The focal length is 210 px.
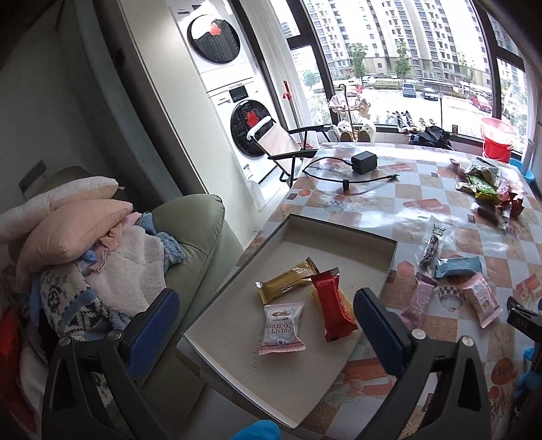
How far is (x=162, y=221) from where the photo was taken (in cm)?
73.9

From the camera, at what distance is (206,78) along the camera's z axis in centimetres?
107.2

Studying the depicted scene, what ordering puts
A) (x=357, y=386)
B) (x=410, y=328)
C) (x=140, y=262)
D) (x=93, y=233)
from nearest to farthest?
(x=357, y=386), (x=410, y=328), (x=93, y=233), (x=140, y=262)

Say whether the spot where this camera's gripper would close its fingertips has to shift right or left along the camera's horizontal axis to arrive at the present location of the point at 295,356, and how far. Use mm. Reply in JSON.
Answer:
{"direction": "right", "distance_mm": 37}

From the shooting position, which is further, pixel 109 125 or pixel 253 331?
pixel 109 125

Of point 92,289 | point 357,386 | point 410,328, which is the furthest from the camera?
point 92,289

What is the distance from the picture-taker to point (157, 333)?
0.077m

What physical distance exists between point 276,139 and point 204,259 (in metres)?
0.894

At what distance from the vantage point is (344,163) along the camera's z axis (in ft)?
1.776

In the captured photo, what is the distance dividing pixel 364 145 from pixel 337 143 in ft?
0.319

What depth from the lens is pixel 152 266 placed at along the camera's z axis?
0.560 m

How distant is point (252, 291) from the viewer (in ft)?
1.060

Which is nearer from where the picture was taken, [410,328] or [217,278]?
[410,328]

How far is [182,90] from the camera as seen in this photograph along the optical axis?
2.421 feet

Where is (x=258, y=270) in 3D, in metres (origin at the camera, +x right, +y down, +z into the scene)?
(-0.013, 0.066, 0.353)

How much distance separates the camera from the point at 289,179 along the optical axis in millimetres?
1135

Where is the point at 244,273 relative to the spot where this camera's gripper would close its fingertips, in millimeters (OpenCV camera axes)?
(-35, 33, 200)

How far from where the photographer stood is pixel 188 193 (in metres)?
1.017

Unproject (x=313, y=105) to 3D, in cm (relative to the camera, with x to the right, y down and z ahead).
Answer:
(47.2, -125.7, 175.8)

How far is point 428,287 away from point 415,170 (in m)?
0.355

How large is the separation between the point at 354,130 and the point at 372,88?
0.665 meters

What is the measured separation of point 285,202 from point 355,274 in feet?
0.829

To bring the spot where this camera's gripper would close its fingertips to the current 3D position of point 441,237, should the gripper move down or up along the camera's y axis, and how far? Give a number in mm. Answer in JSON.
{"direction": "up", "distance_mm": 24}

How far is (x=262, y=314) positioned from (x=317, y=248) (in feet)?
0.478

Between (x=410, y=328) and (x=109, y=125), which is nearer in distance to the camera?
(x=410, y=328)

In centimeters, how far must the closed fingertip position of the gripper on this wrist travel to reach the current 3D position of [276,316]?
14.9

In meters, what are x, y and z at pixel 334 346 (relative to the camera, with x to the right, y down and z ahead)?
(0.086, 0.142, 0.221)
